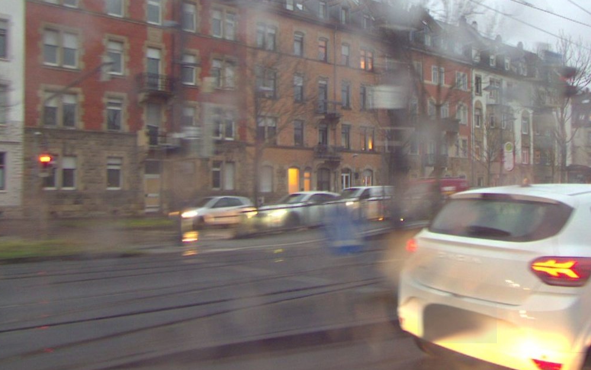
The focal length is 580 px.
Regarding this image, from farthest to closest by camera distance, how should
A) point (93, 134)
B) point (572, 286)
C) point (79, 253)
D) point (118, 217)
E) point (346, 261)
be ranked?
1. point (93, 134)
2. point (118, 217)
3. point (79, 253)
4. point (346, 261)
5. point (572, 286)

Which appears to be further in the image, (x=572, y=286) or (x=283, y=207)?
(x=283, y=207)

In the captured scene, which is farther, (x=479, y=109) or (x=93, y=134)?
(x=479, y=109)

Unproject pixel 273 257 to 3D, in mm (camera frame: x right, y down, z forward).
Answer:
(-248, 803, 6773)

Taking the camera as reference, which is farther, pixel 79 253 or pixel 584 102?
pixel 584 102

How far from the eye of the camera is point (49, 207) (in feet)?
111

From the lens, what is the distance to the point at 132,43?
1473 inches

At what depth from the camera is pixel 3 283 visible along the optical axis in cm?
900

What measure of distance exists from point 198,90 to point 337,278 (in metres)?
9.82

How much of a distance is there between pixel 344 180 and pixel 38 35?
32045 mm

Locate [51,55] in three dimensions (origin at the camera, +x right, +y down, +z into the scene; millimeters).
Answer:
(-15757, -8048, 37701)

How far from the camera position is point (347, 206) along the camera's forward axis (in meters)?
6.68

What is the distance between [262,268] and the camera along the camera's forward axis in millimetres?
6735

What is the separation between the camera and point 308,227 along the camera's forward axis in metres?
6.82

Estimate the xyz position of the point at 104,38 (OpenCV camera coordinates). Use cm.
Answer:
(-1187, -875, 3626)

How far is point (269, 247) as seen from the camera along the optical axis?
22.3 feet

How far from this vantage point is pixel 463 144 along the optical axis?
62794 mm

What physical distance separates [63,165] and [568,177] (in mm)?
29553

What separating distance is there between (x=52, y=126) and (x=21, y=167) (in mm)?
2911

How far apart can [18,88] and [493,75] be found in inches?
2039

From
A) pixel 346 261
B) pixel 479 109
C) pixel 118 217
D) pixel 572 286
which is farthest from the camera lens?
pixel 479 109

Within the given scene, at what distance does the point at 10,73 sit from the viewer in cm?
3255

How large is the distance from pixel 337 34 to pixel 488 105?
62718mm
